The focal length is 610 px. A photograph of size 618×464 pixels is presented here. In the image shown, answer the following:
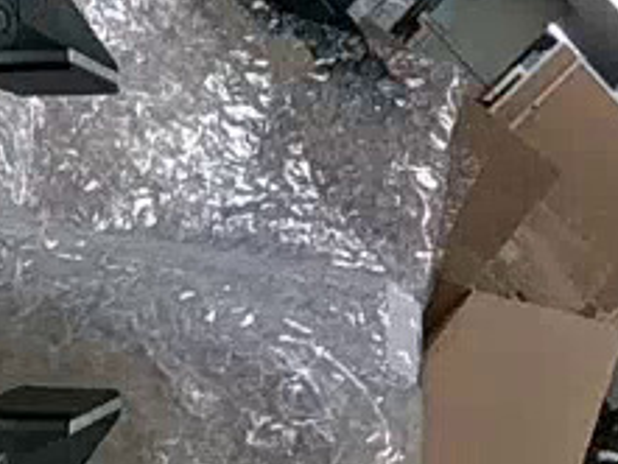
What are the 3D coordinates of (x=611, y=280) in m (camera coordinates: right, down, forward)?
(1.755, 0.285, 3.344)

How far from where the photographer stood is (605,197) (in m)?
3.224

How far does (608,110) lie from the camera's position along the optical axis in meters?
3.119

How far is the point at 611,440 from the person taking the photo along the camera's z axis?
3982mm

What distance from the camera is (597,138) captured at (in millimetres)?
3162

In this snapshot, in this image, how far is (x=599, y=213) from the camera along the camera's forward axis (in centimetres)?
325.0

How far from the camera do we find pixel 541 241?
171.4 cm

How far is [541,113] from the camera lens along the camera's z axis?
3.194 metres

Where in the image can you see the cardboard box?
(515, 423)

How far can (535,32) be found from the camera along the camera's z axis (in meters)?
5.676
